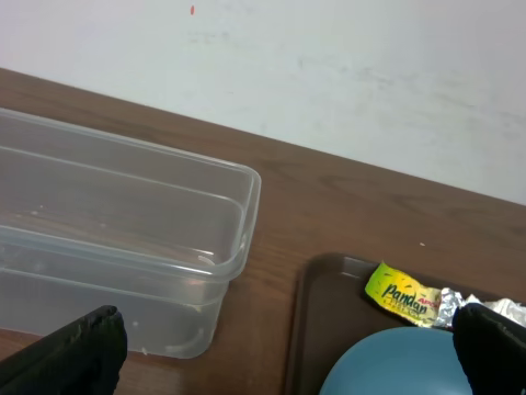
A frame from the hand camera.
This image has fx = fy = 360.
The dark-blue bowl at x=395, y=362 should sit in the middle of the final image. Adding canvas is not allowed, only trimming: which side, left or right?
=> left
To get rid of the part of the dark-blue bowl at x=395, y=362 with a single half-width crop, which side should I cut away, left or right?
=> right
